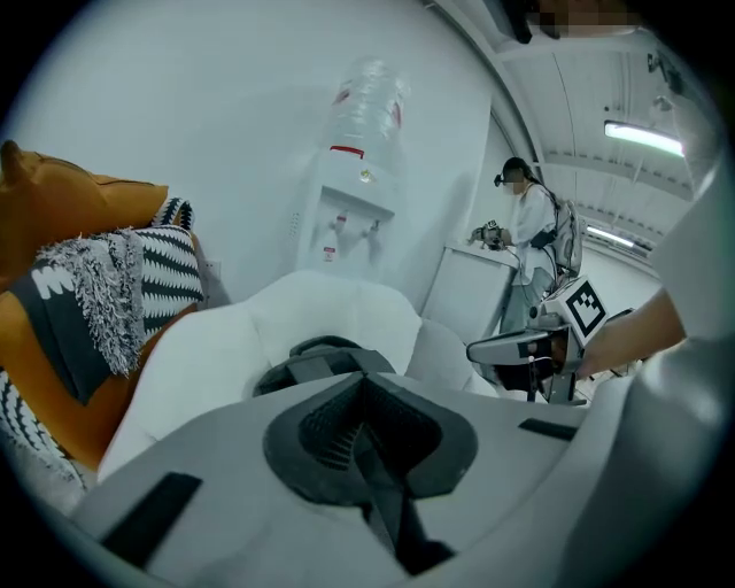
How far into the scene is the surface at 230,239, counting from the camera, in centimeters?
57.1 cm

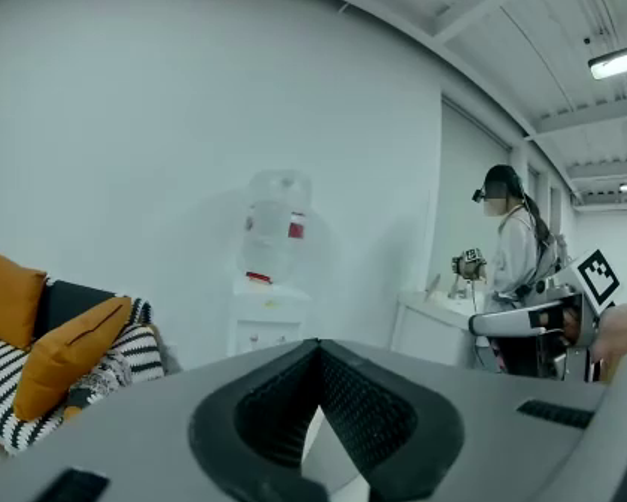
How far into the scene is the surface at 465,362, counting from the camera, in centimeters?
104.6 cm

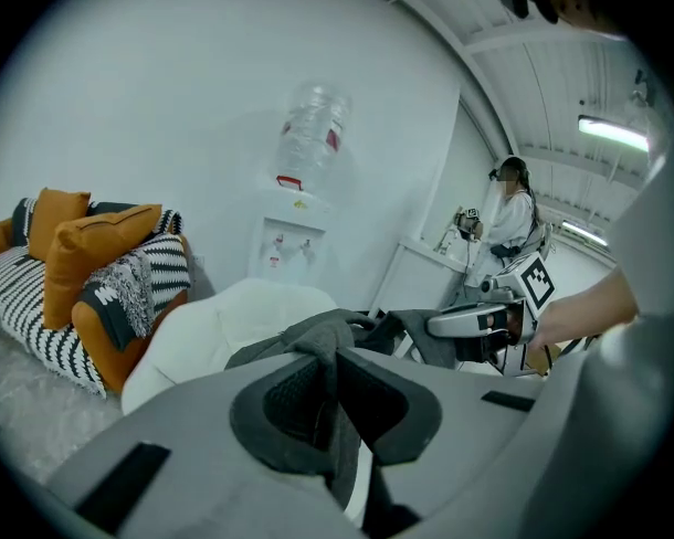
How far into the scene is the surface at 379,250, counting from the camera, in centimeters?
125.5 cm

